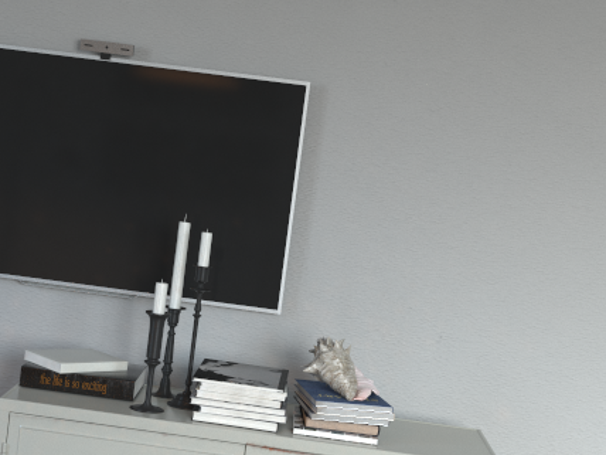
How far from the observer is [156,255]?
3274 mm

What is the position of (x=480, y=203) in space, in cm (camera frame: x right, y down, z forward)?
(46, -6, 330)

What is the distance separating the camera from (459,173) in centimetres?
330

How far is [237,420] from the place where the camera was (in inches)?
113

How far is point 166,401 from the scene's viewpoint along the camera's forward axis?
302 cm

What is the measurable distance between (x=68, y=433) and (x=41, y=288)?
61 cm

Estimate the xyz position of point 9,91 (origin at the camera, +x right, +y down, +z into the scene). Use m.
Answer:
(-0.77, -0.36, 3.25)

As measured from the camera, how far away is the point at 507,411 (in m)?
3.33

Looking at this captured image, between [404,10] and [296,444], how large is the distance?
3.85ft

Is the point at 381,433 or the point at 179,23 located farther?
the point at 179,23

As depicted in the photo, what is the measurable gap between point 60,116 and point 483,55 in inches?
43.7

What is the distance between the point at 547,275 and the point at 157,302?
1.06 metres

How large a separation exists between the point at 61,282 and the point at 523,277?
1.21 m

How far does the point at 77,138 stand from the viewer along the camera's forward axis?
10.7 ft

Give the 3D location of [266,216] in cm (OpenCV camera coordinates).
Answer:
(-9, -3, 327)

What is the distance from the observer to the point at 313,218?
330 centimetres

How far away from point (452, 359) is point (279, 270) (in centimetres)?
51

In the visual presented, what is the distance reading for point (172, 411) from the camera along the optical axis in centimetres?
293

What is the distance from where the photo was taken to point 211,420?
2861 mm

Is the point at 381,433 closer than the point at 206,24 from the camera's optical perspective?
Yes
